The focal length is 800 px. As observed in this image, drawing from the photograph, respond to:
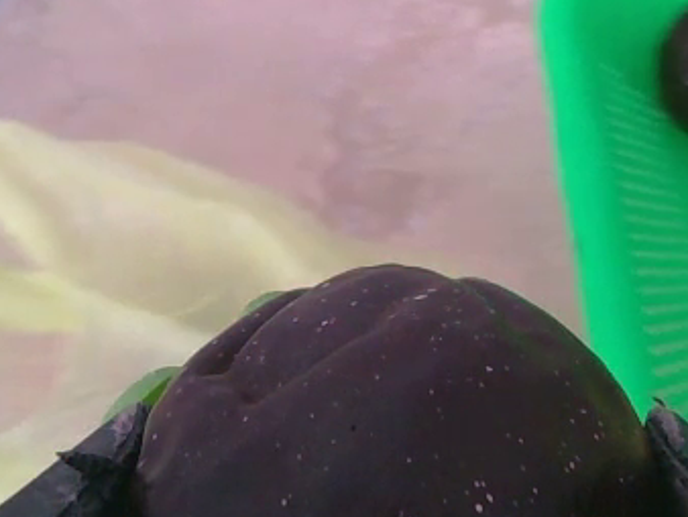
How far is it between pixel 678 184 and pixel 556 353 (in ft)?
0.945

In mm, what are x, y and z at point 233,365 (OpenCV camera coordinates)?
(-11, 11, 86)

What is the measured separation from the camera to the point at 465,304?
3.18 inches

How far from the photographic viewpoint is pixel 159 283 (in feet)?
0.917

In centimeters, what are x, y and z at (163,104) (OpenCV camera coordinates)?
(-13.8, -11.9, 61.8)

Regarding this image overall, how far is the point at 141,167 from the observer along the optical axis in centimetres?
30.0

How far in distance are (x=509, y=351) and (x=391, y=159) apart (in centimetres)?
40.2

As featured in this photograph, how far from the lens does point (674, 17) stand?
1.122 feet

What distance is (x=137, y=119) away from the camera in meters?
0.631

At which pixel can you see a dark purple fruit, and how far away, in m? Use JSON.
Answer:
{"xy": [391, 481], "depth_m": 0.068}

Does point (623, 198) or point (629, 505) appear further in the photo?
point (623, 198)

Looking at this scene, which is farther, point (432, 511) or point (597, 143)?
point (597, 143)

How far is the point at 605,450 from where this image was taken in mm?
76

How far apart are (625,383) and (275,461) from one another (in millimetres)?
208

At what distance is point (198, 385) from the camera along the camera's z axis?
0.272ft

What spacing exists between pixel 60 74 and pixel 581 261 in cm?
58.6

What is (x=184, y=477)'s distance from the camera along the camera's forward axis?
7.5 cm
